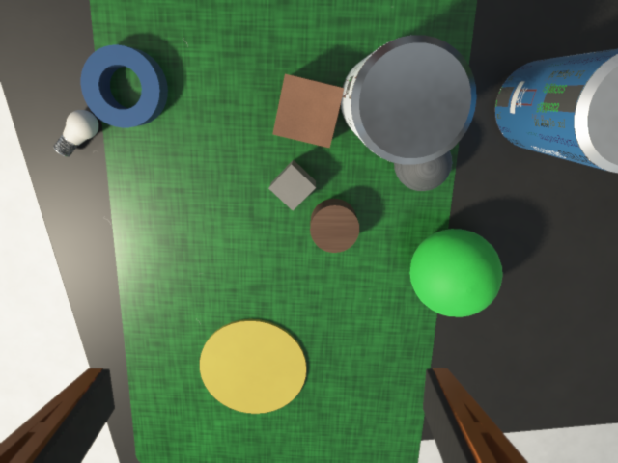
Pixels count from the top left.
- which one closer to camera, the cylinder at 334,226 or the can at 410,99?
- The can
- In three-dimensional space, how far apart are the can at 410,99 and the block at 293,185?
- About 5.3 in
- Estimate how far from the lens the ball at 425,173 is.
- About 12.8 in
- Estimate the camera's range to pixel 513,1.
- About 13.0 in
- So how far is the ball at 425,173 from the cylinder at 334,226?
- About 3.2 in
